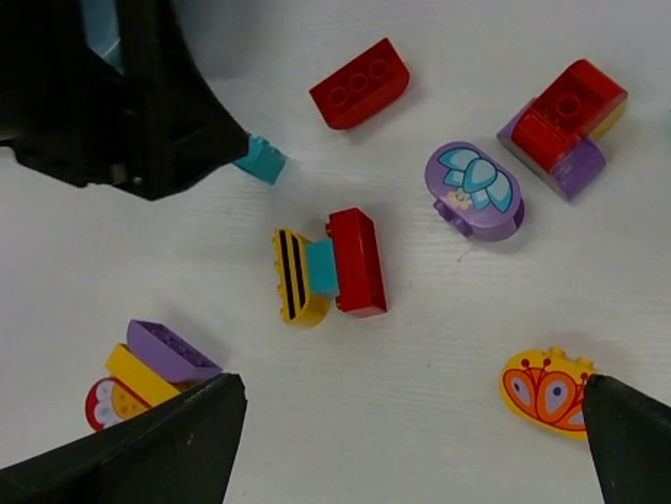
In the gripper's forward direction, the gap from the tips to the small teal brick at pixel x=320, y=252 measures 18 centimeters.
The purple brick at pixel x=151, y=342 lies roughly 29 centimeters from the fingertips.
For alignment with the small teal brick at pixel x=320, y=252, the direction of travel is left.
